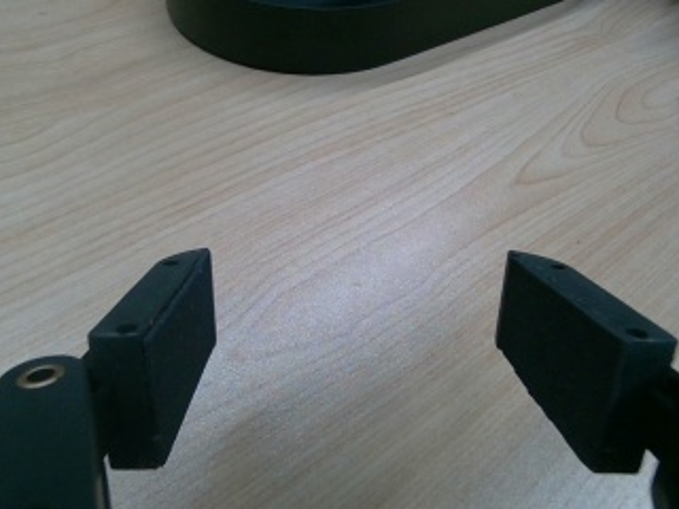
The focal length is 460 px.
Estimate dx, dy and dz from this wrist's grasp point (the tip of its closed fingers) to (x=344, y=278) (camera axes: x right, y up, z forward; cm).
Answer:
(-0.2, 0.0, 3.6)

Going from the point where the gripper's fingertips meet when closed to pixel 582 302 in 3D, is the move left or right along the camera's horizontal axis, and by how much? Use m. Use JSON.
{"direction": "right", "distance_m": 0.037}

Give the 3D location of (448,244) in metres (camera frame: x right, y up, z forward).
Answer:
(0.038, 0.003, 0.163)

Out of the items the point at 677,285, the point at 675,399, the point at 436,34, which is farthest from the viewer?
the point at 436,34

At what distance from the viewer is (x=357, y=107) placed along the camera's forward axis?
207mm

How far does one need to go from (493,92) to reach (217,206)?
14.5 cm

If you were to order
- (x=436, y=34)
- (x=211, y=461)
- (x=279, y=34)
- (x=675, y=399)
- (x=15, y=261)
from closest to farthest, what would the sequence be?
1. (x=675, y=399)
2. (x=211, y=461)
3. (x=15, y=261)
4. (x=279, y=34)
5. (x=436, y=34)

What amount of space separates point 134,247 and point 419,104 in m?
0.138

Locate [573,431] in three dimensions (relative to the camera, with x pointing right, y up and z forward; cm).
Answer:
(3.9, -3.0, 7.9)

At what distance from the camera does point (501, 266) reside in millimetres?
159

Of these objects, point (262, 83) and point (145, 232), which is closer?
point (145, 232)

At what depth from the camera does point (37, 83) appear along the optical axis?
0.643 feet

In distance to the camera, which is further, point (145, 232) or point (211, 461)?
point (145, 232)

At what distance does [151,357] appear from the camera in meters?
0.066

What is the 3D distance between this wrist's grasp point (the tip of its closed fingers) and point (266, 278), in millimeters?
42

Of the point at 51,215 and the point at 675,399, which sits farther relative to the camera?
the point at 51,215

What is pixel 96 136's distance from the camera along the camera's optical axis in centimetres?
17.9

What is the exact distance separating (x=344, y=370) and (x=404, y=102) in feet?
0.438

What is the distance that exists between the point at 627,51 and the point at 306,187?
0.692ft

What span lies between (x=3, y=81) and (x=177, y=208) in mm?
115

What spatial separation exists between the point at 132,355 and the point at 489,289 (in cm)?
11.8

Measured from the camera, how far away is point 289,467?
0.114m

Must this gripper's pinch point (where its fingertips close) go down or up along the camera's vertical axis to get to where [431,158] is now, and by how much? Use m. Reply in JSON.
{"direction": "up", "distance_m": 0.047}

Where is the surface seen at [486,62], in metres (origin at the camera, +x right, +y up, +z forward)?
(0.075, 0.099, 0.240)

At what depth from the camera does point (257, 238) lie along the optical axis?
0.513ft

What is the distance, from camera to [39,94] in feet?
0.629

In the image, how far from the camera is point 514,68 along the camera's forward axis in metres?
0.239
